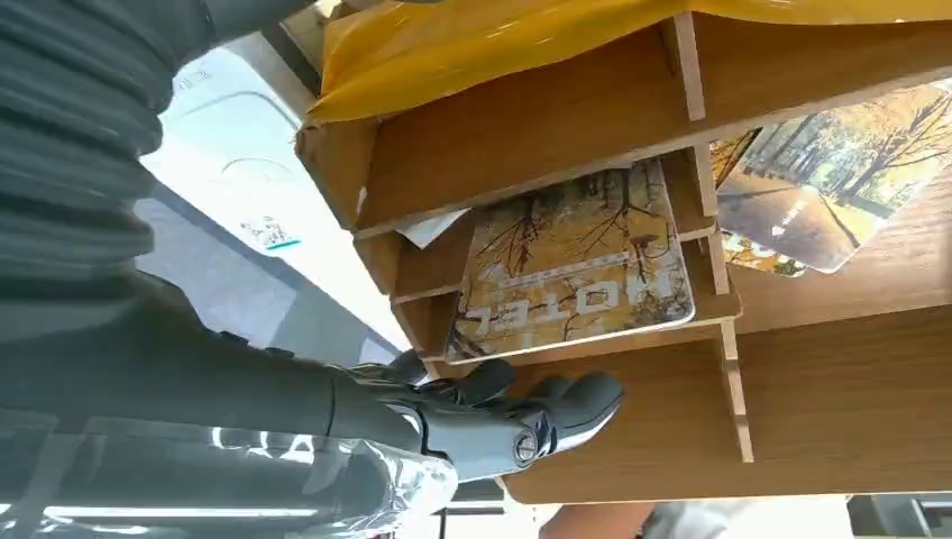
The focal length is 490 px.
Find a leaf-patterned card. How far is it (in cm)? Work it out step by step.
Position in the image: (576, 274)
Endpoints: (463, 284), (676, 238)
Size in the image = sqrt((676 - 463)^2 + (284 - 238)^2) = 218 px
True size: about 5.4 cm
Distance from the camera = focal length * true size / size in the image = 490 * 5.4 / 218 = 12.1 cm
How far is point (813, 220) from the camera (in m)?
0.168
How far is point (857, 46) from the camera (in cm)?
10.7
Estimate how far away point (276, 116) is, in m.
0.180
